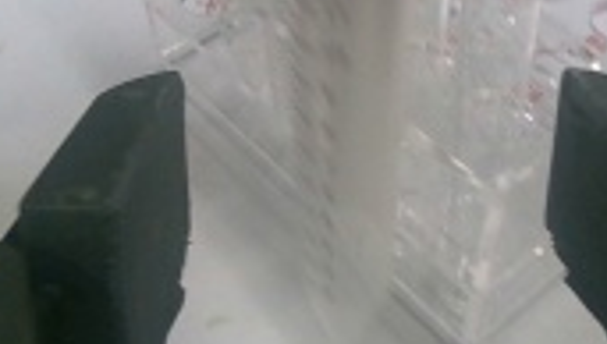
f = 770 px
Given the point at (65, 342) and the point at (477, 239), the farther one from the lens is the point at (477, 239).
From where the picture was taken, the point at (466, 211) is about 17.1 cm away.
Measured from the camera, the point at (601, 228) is 9.4 cm away.
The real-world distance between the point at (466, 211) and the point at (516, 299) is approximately 5.4 cm.
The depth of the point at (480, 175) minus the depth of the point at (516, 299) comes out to -5.4 cm.
